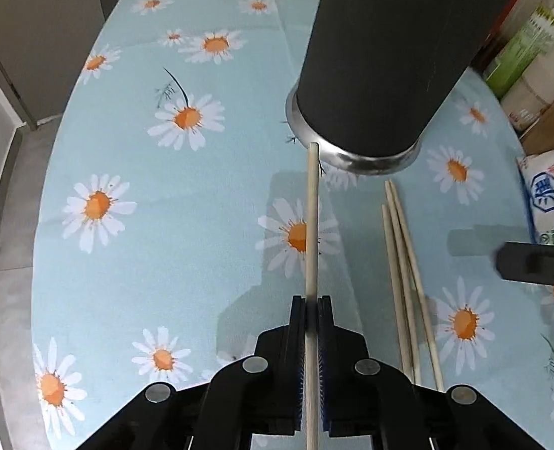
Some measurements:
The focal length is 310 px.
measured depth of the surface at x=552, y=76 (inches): 7.6
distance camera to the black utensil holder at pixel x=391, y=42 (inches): 5.2
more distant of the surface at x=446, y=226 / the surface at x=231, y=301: surface at x=446, y=226
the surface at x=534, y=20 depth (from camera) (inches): 7.7
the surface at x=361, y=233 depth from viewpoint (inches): 8.1
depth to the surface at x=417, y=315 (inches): 7.3
